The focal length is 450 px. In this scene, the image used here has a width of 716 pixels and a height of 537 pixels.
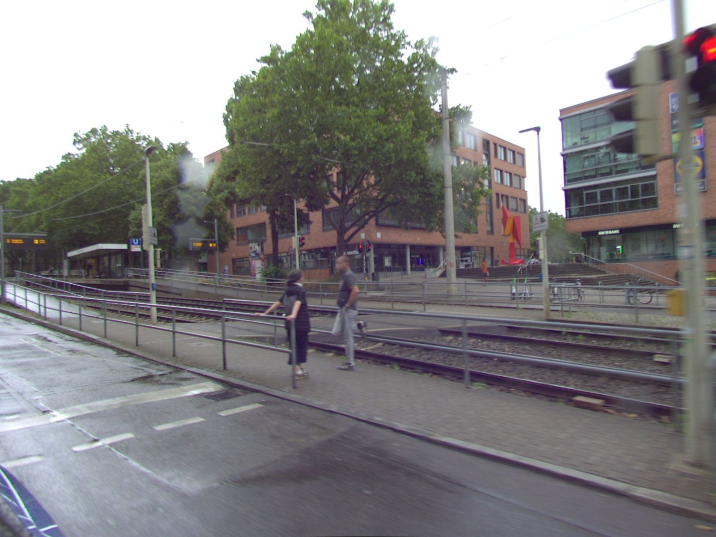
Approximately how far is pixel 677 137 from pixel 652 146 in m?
0.18

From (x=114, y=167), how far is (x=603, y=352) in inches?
2448

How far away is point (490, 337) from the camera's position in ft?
34.1

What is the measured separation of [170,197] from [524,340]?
39.3 meters

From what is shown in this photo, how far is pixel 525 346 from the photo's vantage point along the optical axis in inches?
386

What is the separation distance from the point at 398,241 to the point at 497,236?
66.0 ft

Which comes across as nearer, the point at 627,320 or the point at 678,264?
the point at 627,320

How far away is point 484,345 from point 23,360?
31.1ft

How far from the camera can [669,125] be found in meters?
3.37

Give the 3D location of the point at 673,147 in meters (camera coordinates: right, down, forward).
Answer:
(2.40, -0.89, 3.35)

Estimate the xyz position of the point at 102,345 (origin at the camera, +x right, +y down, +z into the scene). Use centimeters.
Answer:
(-570, 167, 1008)

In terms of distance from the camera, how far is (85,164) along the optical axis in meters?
54.5

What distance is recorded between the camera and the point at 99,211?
5070cm

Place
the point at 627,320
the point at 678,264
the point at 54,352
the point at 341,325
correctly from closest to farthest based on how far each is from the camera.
the point at 341,325 < the point at 54,352 < the point at 627,320 < the point at 678,264

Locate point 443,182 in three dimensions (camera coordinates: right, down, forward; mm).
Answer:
(5080, -4962, 26416)

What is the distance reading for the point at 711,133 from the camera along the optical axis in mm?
3213

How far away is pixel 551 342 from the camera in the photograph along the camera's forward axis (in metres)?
10.4

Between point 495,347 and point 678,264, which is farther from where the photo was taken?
point 678,264

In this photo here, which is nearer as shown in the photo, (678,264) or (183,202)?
(678,264)

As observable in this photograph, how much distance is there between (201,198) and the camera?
144 feet

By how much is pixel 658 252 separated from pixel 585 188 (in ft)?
26.4

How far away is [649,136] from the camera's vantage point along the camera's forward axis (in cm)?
339

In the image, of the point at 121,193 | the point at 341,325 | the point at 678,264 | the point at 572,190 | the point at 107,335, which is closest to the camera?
the point at 341,325
